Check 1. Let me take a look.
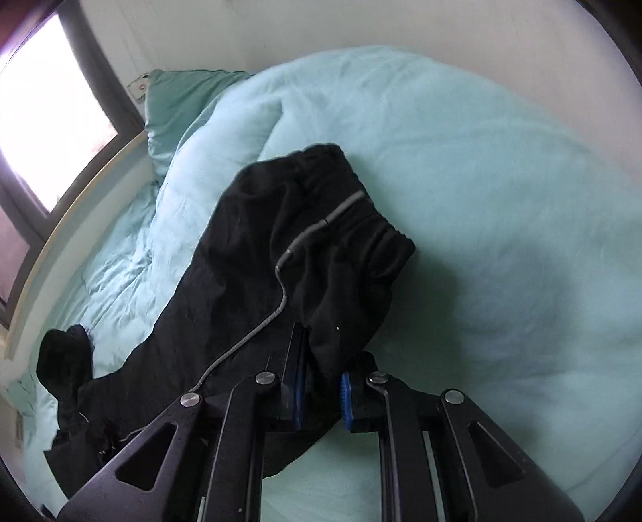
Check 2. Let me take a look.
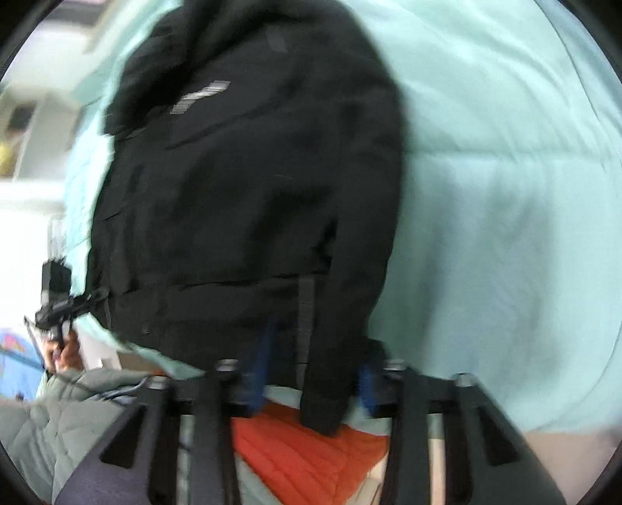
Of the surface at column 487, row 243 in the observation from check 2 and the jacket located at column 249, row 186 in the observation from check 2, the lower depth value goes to the surface at column 487, row 243 in the observation from check 2.
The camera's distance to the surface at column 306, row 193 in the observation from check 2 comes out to 126 mm.
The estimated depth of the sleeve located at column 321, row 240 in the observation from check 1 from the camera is 104 mm.
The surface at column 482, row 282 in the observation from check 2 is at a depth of 101 mm.
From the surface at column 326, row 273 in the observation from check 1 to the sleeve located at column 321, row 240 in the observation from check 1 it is 14 mm.
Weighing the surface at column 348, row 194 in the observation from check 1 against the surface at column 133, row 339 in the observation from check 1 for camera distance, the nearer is the surface at column 348, row 194 in the observation from check 1.
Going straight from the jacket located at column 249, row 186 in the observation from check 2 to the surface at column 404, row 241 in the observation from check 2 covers 96 mm.
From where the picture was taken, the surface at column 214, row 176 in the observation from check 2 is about 148 mm away.
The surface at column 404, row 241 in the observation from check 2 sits 122 mm from the camera.
